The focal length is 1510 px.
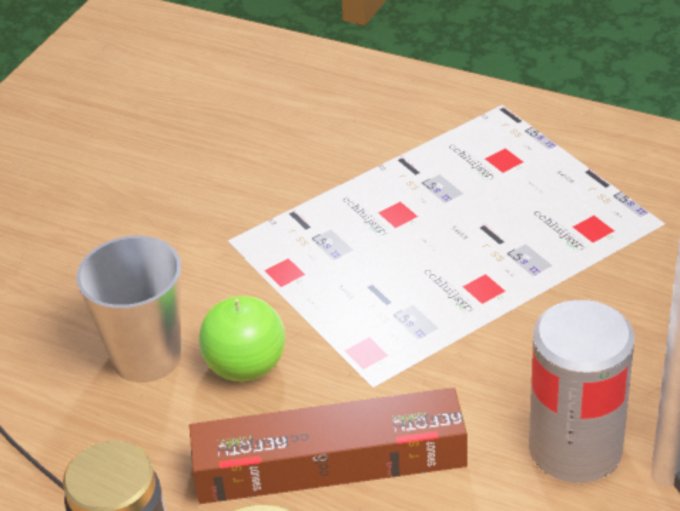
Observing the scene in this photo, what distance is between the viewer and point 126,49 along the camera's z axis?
58.84 inches

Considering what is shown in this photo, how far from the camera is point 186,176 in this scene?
134.2cm

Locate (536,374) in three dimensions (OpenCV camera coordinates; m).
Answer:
(0.132, 0.080, 1.017)

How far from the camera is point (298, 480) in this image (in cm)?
106.6

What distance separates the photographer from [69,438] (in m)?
1.12

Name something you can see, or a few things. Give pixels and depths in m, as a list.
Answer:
- box [328,446]: 1.054 m
- can [579,390]: 0.996 m
- cup [143,326]: 1.108 m

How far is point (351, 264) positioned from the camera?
4.081 feet

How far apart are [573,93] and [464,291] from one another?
178.2 cm

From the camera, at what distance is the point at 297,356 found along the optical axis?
1172 mm

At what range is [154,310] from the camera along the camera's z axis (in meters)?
1.10

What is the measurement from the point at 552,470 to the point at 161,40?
0.66m

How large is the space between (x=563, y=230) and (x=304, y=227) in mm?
217

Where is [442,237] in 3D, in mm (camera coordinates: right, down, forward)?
(85, -15, 1262)

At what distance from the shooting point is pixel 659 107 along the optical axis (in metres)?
2.88
